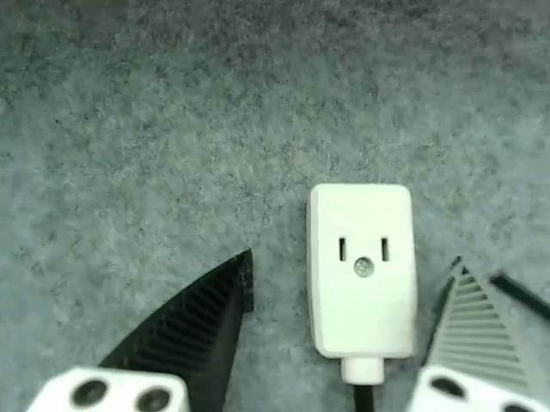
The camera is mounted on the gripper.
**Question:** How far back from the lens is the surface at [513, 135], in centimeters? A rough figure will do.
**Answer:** Roughly 13 cm from the viewpoint.

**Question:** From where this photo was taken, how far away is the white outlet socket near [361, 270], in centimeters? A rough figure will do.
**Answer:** Somewhere near 12 cm.

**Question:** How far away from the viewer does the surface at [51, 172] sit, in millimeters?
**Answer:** I'd estimate 134 mm.

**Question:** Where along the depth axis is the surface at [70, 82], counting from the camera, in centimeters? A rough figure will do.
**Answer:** Roughly 14 cm from the viewpoint.

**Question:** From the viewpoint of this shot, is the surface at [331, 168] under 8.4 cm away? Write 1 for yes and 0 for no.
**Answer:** 0

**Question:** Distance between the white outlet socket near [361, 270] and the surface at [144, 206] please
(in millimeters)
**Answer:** roughly 74 mm

